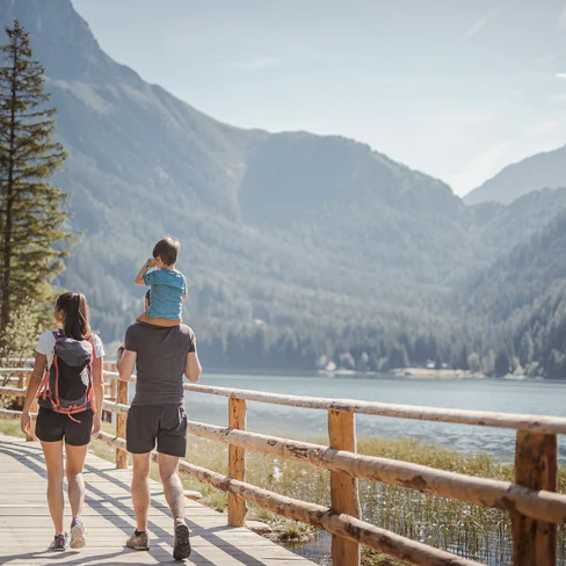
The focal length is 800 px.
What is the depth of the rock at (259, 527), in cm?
776.2
